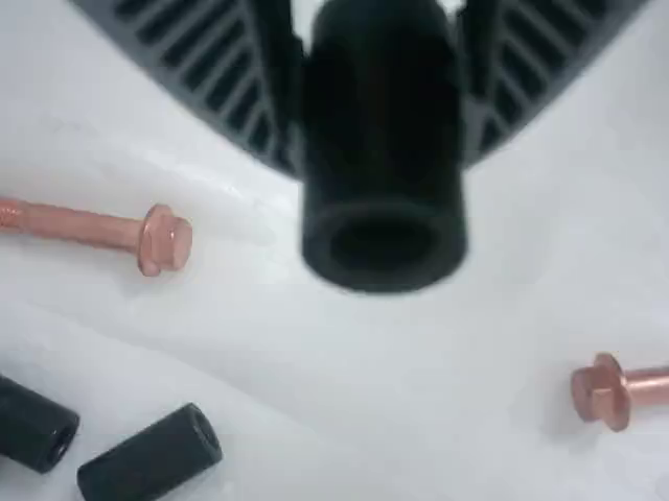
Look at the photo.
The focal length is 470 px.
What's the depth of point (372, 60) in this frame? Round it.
3 in
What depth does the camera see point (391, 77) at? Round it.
3 in
